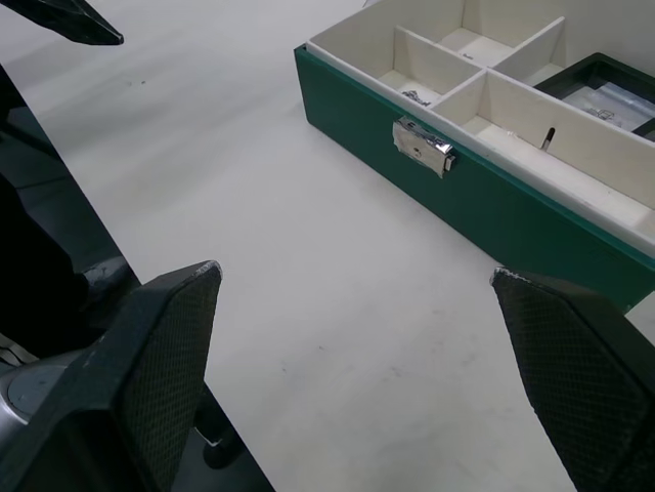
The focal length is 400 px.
<question>Give me the width of the metal clasp, please. I need it in centimetres. Digits only.</question>
<answer>1.5</answer>
<question>Can you tell how far the metal clasp is from the camera in centimetres? Digits only.</question>
<answer>19.7</answer>
